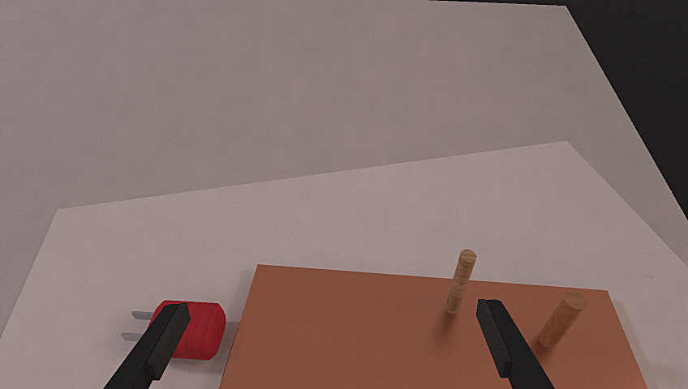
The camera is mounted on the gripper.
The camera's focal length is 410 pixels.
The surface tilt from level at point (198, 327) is 3 deg.
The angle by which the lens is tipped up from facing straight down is 46 deg.
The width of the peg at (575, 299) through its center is 1.0 centimeters.
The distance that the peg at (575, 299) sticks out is 3.9 centimeters.
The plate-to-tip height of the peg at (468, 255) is 4.8 centimeters.
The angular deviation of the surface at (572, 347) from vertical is 90 deg.
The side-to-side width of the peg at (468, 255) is 0.8 centimeters.
